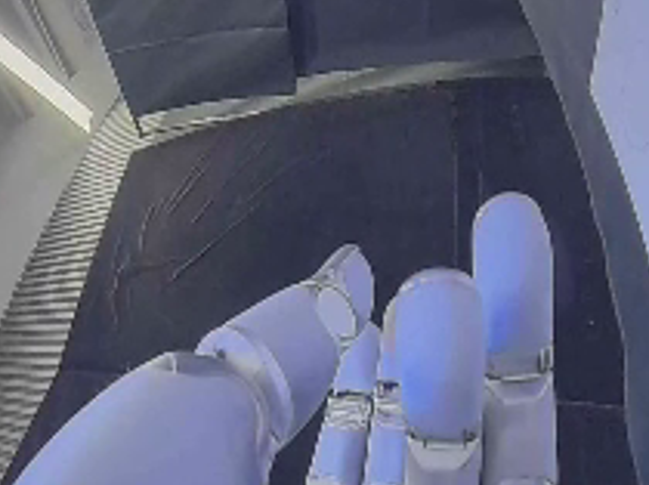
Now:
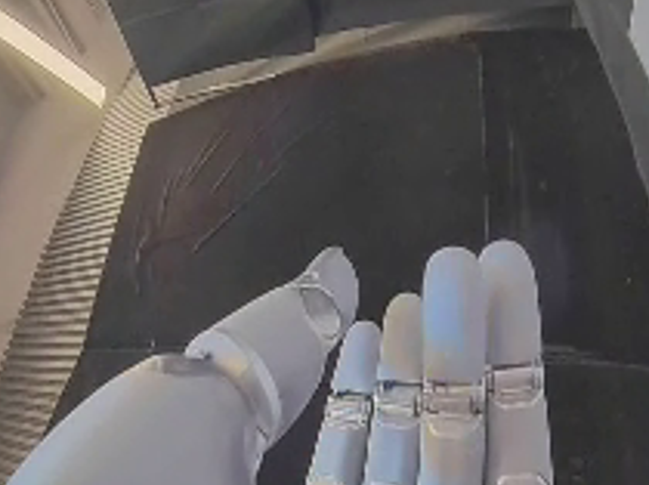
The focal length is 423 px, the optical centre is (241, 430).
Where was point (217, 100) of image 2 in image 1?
[200, 133]
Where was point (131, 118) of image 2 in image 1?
[115, 146]
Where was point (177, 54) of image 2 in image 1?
[163, 85]
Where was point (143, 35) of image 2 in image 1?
[131, 64]
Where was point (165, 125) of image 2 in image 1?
[148, 154]
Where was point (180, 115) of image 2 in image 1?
[163, 146]
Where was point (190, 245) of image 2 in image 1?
[167, 274]
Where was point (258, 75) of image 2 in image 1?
[240, 112]
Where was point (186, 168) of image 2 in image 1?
[167, 198]
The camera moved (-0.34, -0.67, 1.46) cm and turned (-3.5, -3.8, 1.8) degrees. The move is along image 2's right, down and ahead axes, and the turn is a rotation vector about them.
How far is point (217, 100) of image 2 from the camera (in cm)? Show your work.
Same point in image 1: (200, 133)
Lens distortion: too large to triangulate
Depth by eye ≈ 118.2 cm
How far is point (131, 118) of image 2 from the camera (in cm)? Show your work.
Same point in image 1: (115, 146)
Lens distortion: too large to triangulate
Depth by eye ≈ 147.0 cm
